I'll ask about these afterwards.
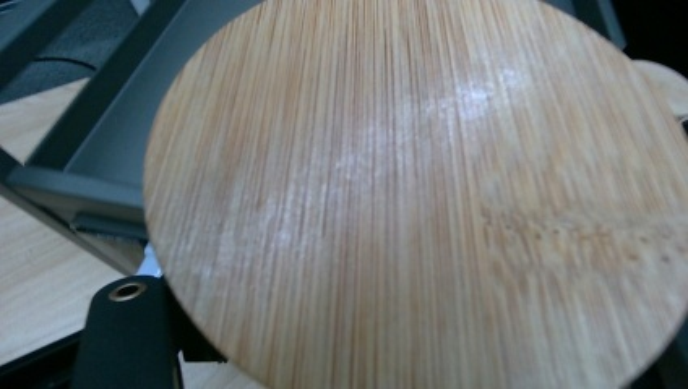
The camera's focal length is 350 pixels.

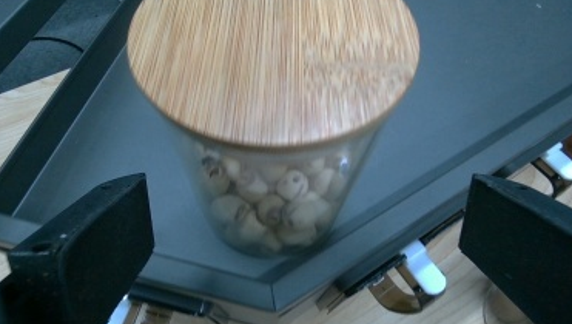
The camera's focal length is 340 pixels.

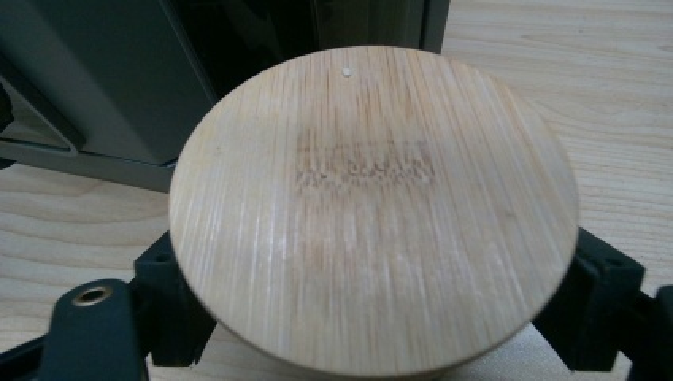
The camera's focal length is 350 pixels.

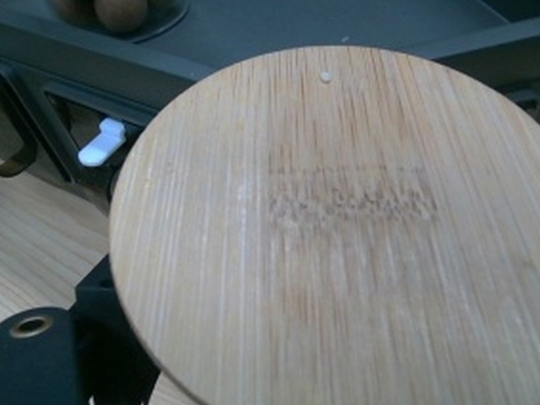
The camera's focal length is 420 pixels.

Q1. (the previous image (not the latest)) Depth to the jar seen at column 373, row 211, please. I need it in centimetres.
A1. 5.1 centimeters

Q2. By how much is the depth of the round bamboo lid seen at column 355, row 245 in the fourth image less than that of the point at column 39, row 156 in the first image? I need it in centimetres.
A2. 9.2 centimeters

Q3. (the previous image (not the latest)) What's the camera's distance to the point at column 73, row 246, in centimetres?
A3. 15.4 centimeters

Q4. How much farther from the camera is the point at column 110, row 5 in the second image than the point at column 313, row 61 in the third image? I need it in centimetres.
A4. 140.3 centimeters

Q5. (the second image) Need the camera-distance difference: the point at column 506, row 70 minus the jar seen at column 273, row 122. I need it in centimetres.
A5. 13.2 centimeters

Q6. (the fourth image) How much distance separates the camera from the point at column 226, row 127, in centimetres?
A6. 8.4 centimeters

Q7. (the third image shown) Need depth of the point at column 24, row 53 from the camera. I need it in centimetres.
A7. 9.9 centimeters

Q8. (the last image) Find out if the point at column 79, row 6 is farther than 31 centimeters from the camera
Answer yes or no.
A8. no

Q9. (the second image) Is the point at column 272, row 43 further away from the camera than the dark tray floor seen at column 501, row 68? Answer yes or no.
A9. no

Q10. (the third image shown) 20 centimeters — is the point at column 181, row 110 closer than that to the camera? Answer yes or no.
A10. yes

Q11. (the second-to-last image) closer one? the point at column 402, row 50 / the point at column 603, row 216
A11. the point at column 402, row 50

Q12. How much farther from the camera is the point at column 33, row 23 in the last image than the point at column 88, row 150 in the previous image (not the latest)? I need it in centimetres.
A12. 2.8 centimeters

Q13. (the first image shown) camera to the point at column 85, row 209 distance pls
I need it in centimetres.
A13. 15.9 centimeters

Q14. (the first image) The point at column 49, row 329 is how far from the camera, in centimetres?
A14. 24.5 centimeters

